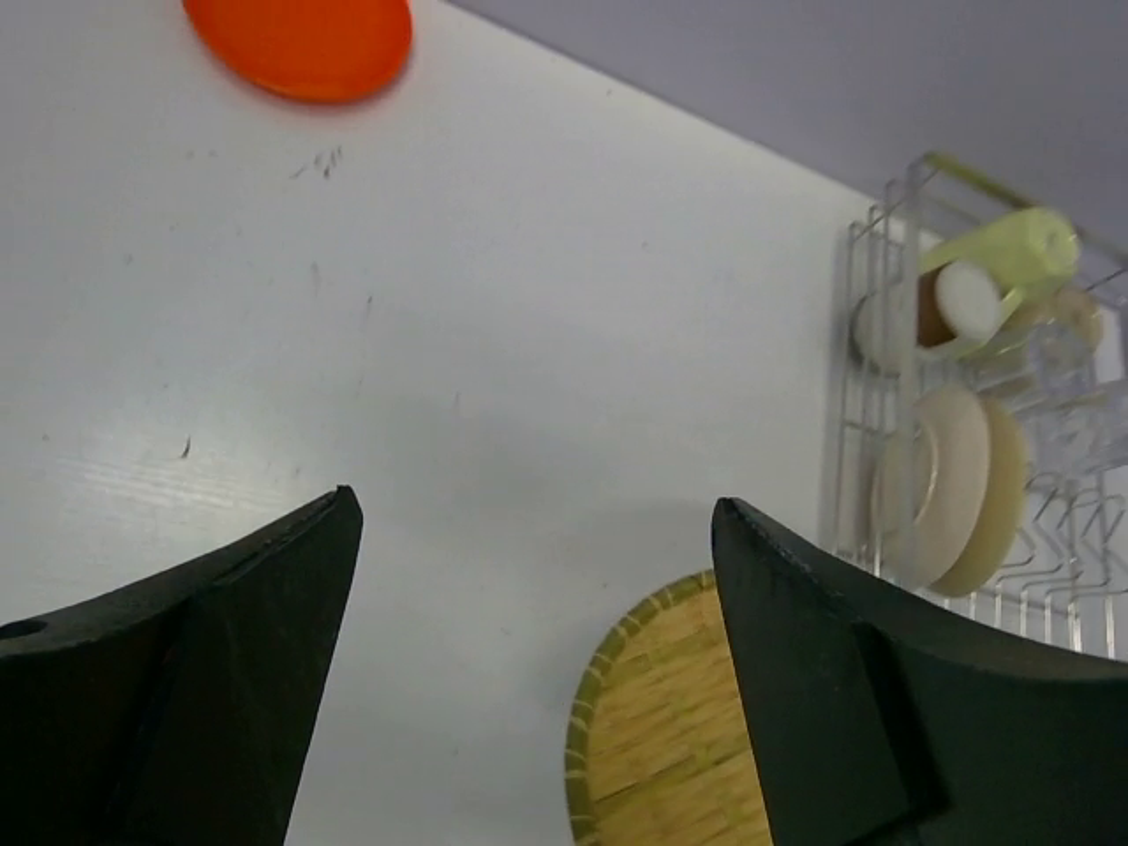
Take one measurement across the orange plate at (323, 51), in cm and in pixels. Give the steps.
True size ≈ 13.1 cm
Edge pixels: (212, 51), (408, 51)
Apparent size = 408 − 212 = 196 px
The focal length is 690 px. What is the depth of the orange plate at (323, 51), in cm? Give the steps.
Distance = focal length × true size / apparent size = 690 × 13.1 / 196 = 46.1 cm
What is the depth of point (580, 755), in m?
0.265
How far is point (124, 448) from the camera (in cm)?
38.9
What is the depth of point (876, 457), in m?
0.595
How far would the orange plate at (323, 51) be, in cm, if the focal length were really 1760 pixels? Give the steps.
Distance = focal length × true size / apparent size = 1760 × 13.1 / 196 = 117.6 cm
